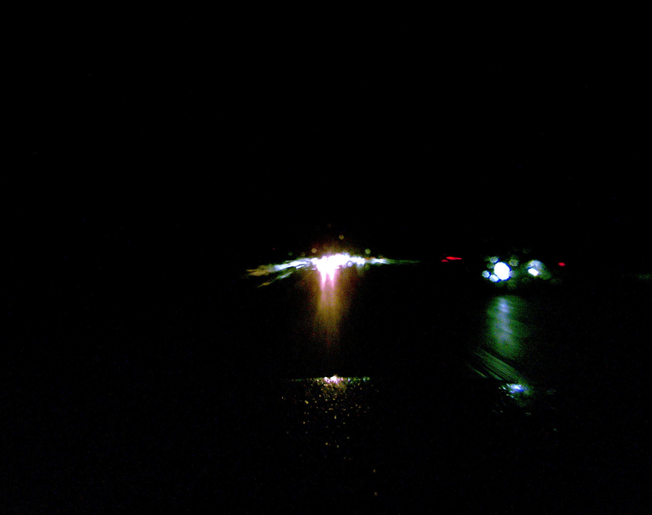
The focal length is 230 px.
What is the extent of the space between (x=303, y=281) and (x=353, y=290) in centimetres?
608

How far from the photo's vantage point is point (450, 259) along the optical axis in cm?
1310

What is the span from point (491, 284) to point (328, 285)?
8.55 meters

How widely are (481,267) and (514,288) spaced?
1542mm

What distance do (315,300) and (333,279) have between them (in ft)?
26.5

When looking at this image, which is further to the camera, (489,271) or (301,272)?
(301,272)

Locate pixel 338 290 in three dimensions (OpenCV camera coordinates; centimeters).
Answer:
(57, 151, 1126)

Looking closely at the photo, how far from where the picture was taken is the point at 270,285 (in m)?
14.6

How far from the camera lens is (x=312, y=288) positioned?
40.8 feet

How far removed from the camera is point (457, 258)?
13.1 metres

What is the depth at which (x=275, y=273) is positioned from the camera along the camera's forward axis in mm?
23895

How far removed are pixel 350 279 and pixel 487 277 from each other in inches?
347

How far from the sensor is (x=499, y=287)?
35.9ft

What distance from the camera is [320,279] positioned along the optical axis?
18.1 m

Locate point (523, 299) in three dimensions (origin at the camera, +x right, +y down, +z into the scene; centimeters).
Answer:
(693, 138, 808)

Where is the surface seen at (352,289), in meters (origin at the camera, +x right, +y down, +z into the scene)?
(1.29, 1.51, 11.87)

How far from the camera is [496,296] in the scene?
874 centimetres

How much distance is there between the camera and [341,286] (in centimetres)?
1305

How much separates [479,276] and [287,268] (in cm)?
2521
